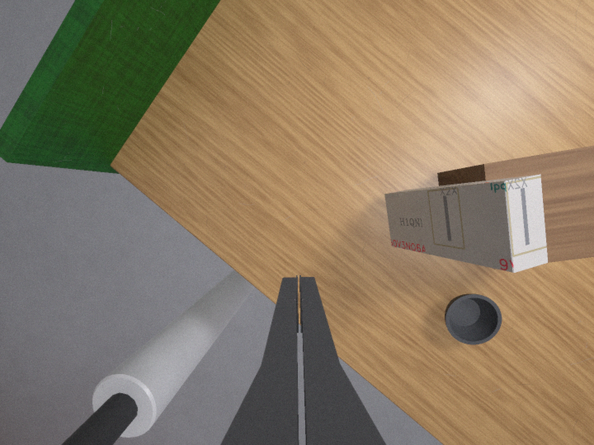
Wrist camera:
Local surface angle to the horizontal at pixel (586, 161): 0 degrees
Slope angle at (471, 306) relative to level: 1 degree
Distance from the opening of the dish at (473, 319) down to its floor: 0.018 meters
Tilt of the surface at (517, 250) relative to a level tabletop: 21 degrees
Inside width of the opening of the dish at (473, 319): 0.049 meters
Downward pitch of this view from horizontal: 82 degrees
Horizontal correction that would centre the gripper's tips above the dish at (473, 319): 0.196 meters
